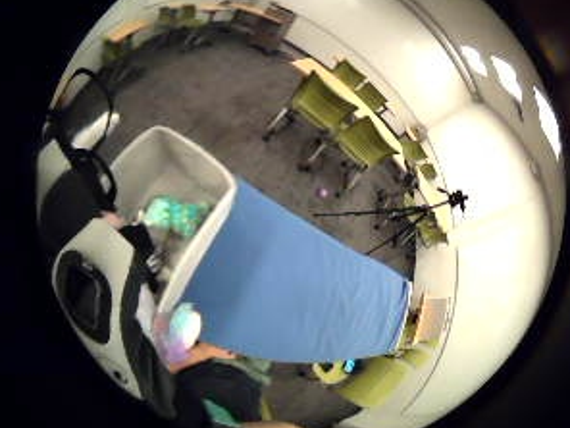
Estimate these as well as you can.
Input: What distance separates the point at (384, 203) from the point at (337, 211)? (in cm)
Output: 101.9 centimeters
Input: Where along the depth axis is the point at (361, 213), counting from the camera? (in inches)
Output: 50.4 inches
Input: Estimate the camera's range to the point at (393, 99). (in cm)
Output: 196.0 centimeters
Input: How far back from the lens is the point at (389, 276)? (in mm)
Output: 570 millimeters
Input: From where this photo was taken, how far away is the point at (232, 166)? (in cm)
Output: 129.1 centimeters
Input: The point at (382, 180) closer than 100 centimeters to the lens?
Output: no
